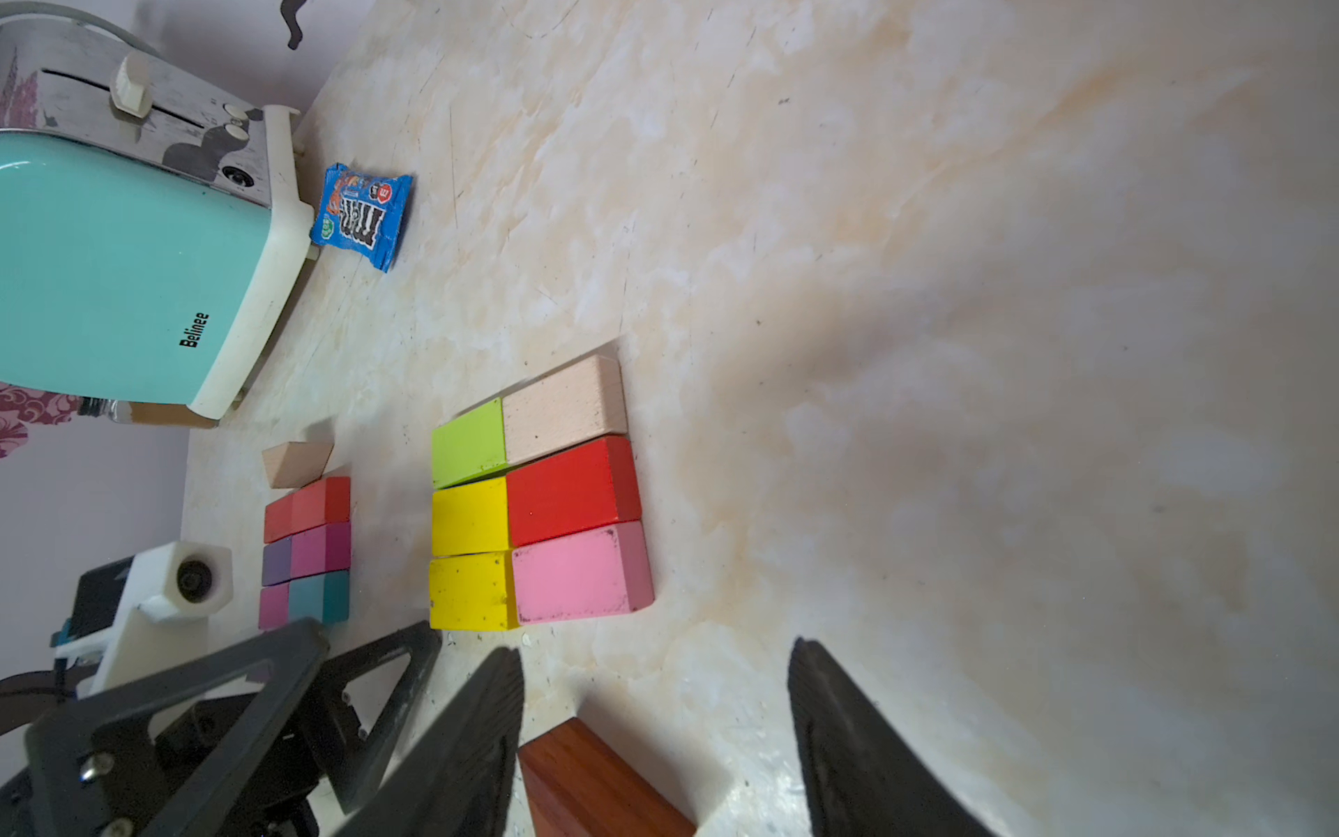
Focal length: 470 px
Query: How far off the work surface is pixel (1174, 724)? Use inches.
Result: 0.0 in
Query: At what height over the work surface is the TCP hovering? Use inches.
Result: 2.6 in
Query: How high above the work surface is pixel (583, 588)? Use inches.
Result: 0.6 in
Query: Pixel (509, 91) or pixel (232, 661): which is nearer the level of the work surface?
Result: pixel (509, 91)
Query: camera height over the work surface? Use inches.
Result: 5.9 in
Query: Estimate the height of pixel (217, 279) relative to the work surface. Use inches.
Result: 2.3 in
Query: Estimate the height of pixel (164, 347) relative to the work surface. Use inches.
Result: 2.9 in
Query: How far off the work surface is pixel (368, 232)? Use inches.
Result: 0.6 in
